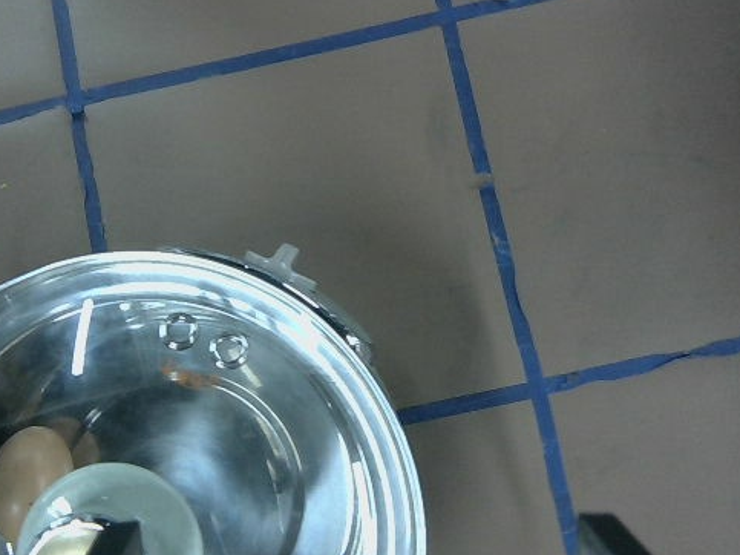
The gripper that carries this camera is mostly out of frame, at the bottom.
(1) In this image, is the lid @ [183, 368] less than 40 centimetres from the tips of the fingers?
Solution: Yes.
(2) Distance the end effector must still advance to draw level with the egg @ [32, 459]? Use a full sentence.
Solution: Only counting the approach direction, the egg @ [32, 459] is forward of the fingertip plane by 19.4 centimetres.
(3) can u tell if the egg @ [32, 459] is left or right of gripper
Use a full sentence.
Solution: The egg @ [32, 459] is positioned to the gripper's left.
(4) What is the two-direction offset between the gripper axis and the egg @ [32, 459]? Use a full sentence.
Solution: To center the egg @ [32, 459] on the tool axis, the gripper moves 14.7 centimetres to the left and 5.6 centimetres down.
